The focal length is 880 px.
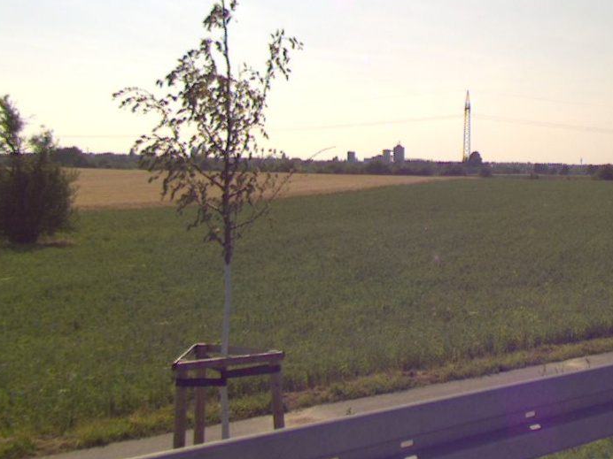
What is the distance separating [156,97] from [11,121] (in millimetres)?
37320

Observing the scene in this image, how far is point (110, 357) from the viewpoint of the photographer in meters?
17.5

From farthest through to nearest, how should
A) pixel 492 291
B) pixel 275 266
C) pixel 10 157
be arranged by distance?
pixel 10 157 → pixel 275 266 → pixel 492 291

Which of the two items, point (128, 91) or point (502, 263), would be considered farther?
point (502, 263)

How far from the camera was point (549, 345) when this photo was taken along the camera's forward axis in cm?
1908

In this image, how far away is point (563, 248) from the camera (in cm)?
3887

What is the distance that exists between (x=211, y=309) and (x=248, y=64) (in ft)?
56.4

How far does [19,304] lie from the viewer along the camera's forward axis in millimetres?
23368

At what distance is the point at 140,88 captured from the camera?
650 cm

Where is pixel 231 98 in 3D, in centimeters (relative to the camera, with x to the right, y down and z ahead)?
(-51, -88, 620)

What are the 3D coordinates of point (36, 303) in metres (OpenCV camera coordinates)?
(-6.98, 1.86, 24.19)

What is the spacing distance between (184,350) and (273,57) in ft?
39.4

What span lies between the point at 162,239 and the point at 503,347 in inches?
1048

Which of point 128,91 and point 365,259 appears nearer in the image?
point 128,91

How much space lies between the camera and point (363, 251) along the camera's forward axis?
118 feet

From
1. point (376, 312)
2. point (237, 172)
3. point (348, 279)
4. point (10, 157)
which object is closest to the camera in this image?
point (237, 172)

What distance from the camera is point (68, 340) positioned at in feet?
61.7

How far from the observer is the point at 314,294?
25811 millimetres

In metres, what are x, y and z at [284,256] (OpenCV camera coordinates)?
(-0.79, 1.04, 35.18)

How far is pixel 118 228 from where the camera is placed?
49474 mm

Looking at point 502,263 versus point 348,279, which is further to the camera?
point 502,263

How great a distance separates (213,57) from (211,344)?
12212mm

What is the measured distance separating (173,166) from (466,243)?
1401 inches
